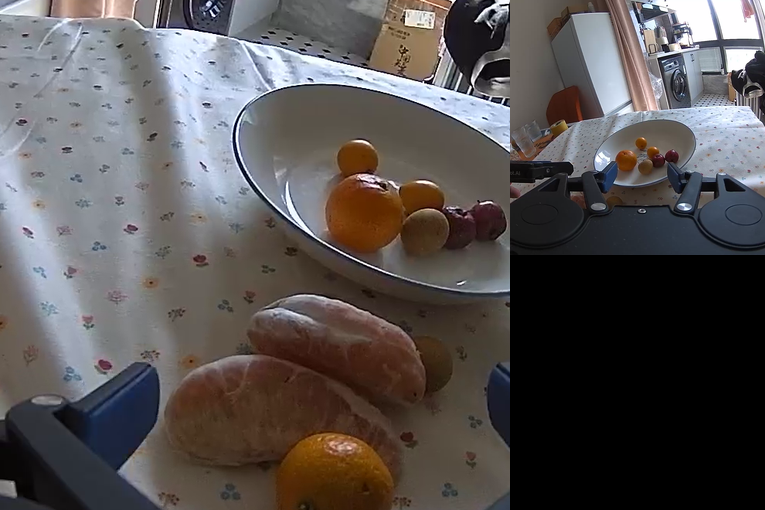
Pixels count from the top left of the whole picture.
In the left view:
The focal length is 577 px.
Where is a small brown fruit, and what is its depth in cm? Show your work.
Pixel: (435, 361)
Edges: (430, 336), (441, 389)
Size in pixels = sqrt((441 - 430)^2 + (389 - 336)^2) = 54 px
True size: about 2.4 cm
Depth = focal length * true size / size in pixels = 577 * 2.4 / 54 = 25.6 cm
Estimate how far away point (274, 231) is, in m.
0.310
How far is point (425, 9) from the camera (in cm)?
234.1
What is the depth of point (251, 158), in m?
0.308
